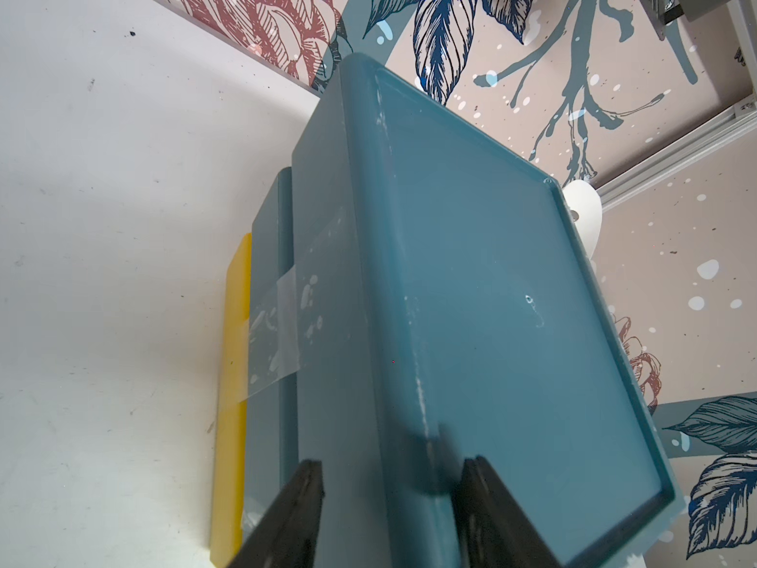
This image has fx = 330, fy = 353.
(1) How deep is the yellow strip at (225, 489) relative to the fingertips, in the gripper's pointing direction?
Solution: 0.068 m.
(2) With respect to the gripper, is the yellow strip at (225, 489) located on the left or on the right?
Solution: Left.
